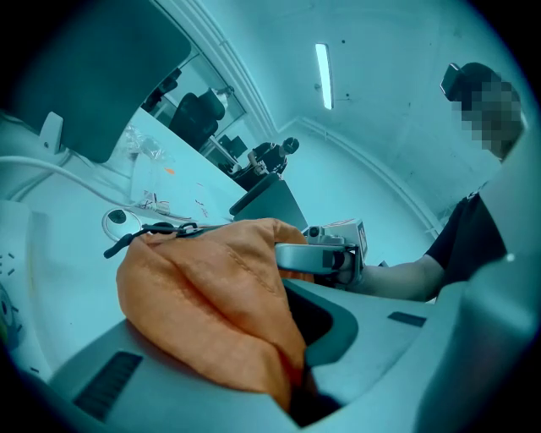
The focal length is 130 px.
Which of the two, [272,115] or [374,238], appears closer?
[374,238]

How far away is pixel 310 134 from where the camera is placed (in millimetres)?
2653

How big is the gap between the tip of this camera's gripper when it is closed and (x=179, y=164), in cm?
50.0

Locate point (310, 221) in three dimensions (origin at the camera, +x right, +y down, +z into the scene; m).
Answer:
(0.734, 0.066, 2.271)

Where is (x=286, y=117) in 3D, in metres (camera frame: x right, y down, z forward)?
(0.384, -2.426, 2.648)

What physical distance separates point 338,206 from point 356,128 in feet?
5.42

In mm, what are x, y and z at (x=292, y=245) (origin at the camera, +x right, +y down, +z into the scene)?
(21, 27, 120)

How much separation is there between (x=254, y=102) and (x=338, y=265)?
320.7 centimetres

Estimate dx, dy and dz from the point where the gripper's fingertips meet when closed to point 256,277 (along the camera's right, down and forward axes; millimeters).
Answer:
(-17, -16, -35)

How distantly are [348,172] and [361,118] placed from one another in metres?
1.06

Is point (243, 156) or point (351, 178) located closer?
point (351, 178)

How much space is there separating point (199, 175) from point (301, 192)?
2.17 metres

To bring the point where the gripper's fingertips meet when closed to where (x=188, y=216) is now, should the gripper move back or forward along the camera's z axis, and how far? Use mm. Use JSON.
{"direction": "forward", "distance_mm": 159}

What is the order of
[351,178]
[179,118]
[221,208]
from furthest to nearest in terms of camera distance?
[351,178]
[179,118]
[221,208]

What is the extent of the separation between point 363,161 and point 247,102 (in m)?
2.68

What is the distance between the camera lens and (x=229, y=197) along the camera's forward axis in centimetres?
65.2

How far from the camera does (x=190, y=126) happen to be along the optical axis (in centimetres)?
82.5

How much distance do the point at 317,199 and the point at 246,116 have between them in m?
2.50

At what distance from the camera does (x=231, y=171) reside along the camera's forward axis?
2.59 m

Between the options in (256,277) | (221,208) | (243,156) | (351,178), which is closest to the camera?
(256,277)

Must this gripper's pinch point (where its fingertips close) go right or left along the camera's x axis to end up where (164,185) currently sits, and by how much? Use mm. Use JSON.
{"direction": "left", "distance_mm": 260}

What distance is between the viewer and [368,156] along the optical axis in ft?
6.55

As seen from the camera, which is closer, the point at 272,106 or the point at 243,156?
the point at 272,106

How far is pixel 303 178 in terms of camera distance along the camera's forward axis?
8.123ft

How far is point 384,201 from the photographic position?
1.91 meters

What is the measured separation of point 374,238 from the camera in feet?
6.10

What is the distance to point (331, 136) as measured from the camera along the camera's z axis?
2.35 metres
